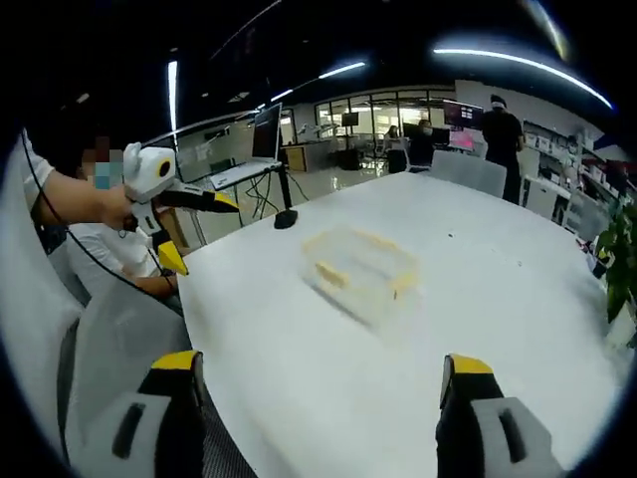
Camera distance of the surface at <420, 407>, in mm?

That's 170 mm.

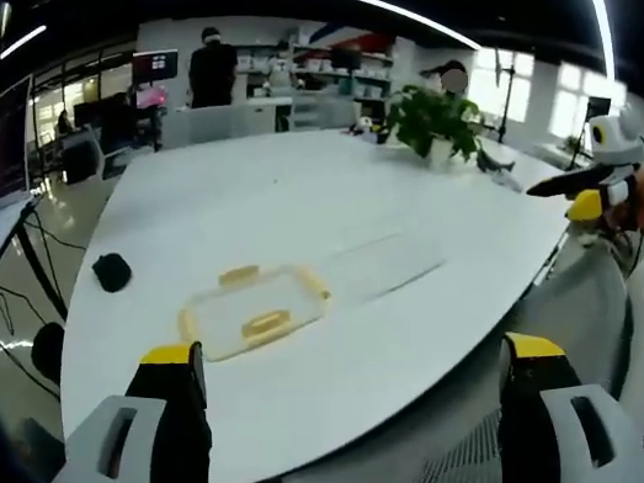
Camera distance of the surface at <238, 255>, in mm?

That's 425 mm.

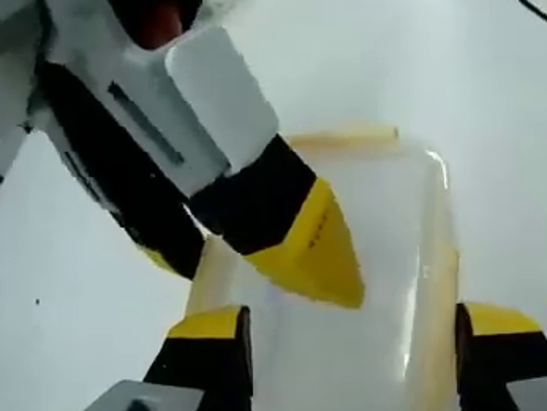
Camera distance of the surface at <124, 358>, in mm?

That's 252 mm.

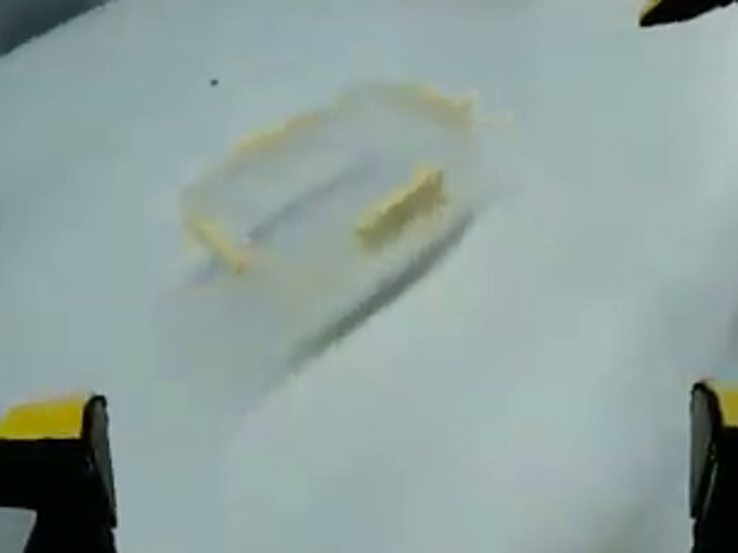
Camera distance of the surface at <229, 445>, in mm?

That's 269 mm.

